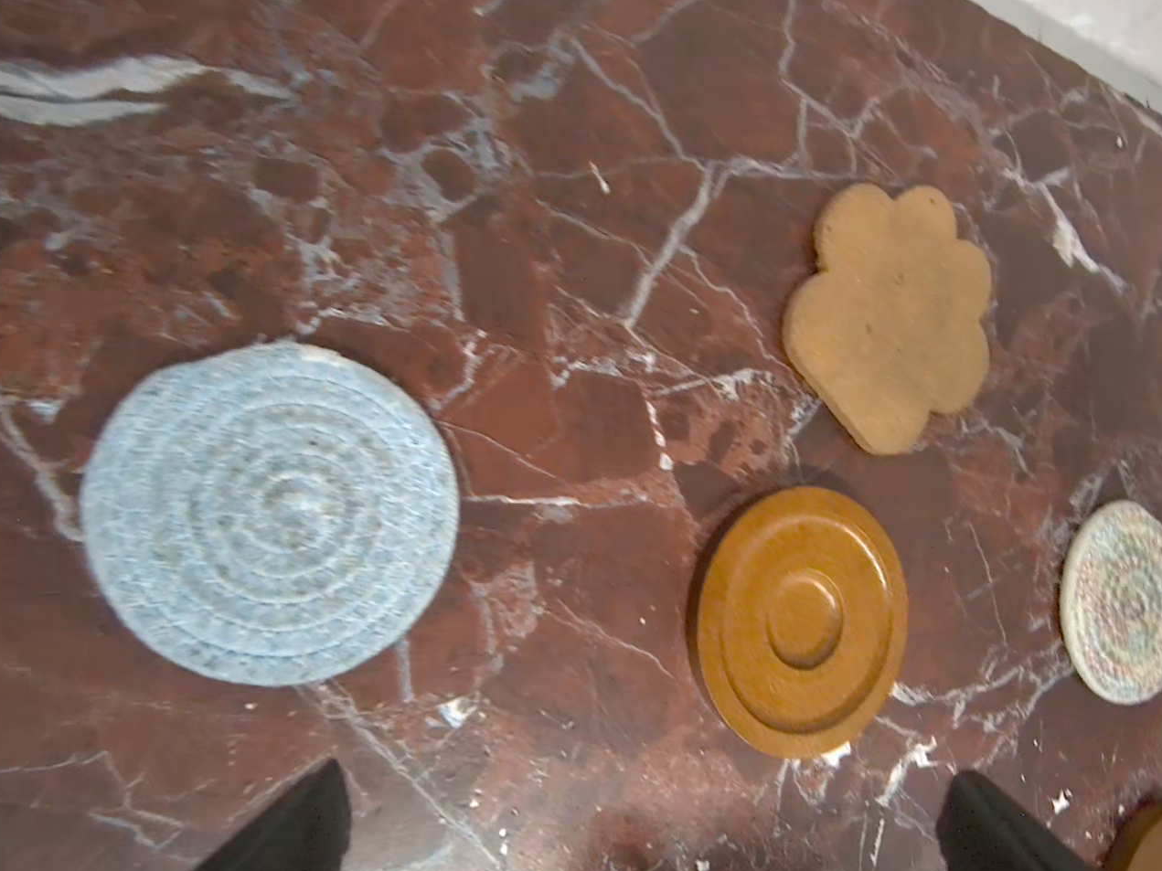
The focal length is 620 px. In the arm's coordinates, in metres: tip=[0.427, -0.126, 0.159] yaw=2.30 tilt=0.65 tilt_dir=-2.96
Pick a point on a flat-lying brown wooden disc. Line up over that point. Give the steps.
Flat-lying brown wooden disc: at (801, 612)
Going straight down, the gripper lands at: (492, 632)
Offset right in the image ≈ 0.134 m
Offset up in the image ≈ -0.002 m
Image right, in the arm's axes = (cos(yaw), sin(yaw)) = (cos(2.30), sin(2.30)) = (-0.666, 0.746)
Image up, in the arm's axes = (-sin(yaw), cos(yaw)) = (-0.746, -0.666)
Move = offset right × image right + offset up × image up = 0.134 × (-0.666, 0.746) + (-0.002) × (-0.746, -0.666) = (-0.088, 0.101) m
New position = tip + move = (0.427, -0.126) + (-0.088, 0.101) = (0.339, -0.025) m
Length of the move = √((-0.088)² + 0.101²) = 0.134 m
Lined up already (within 0.02 m)? 0.134 ≥ 0.02, so no
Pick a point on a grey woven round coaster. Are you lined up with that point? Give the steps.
Grey woven round coaster: at (271, 479)
Going straight down, the gripper lands at: (492, 632)
Offset right in the image ≈ -0.072 m
Offset up in the image ≈ 0.053 m
Image right, in the arm's axes = (cos(yaw), sin(yaw)) = (cos(2.30), sin(2.30)) = (-0.666, 0.746)
Image up, in the arm's axes = (-sin(yaw), cos(yaw)) = (-0.746, -0.666)
Move = offset right × image right + offset up × image up = -0.072 × (-0.666, 0.746) + 0.053 × (-0.746, -0.666) = (0.008, -0.089) m
New position = tip + move = (0.427, -0.126) + (0.008, -0.089) = (0.435, -0.215) m
Length of the move = √(0.008² + (-0.089)²) = 0.089 m
Lined up (within 0.02 m)? 0.089 ≥ 0.02, so no
